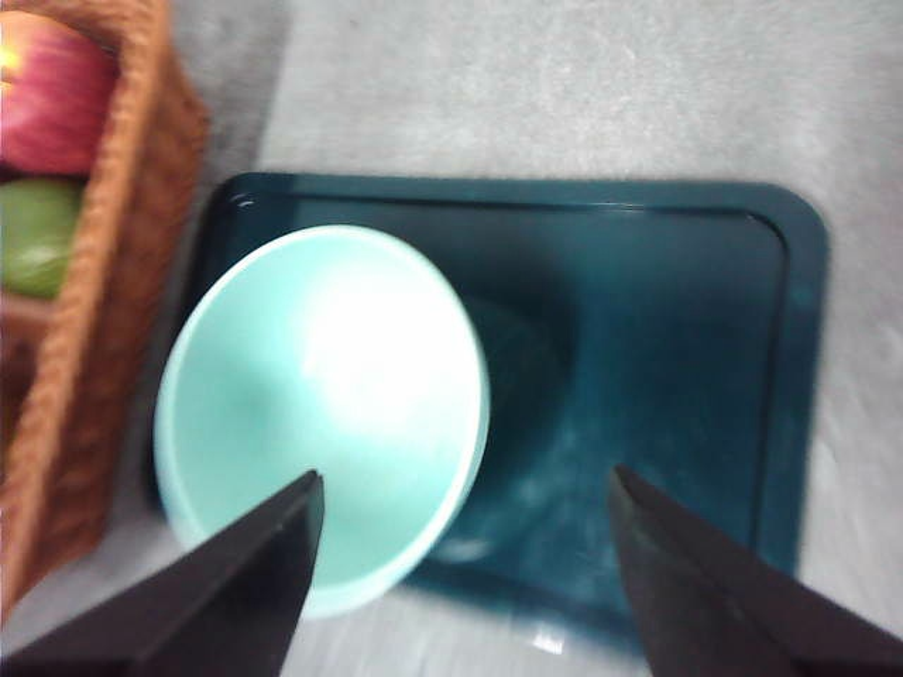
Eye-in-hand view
jaw tip to the bowl located at [326, 409] distance: 0.152 m
